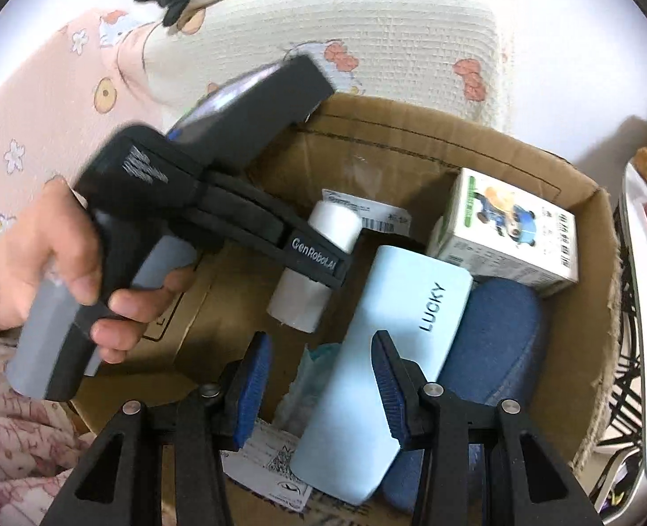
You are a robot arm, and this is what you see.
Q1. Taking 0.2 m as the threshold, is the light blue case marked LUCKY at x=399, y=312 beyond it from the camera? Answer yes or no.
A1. no

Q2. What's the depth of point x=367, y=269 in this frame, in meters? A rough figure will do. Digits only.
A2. 0.29

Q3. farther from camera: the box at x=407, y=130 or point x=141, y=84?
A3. point x=141, y=84

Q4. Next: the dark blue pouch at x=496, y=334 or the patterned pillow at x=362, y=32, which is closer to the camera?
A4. dark blue pouch

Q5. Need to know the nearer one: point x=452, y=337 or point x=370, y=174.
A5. point x=452, y=337

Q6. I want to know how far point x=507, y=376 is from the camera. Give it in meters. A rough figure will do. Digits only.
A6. 0.12

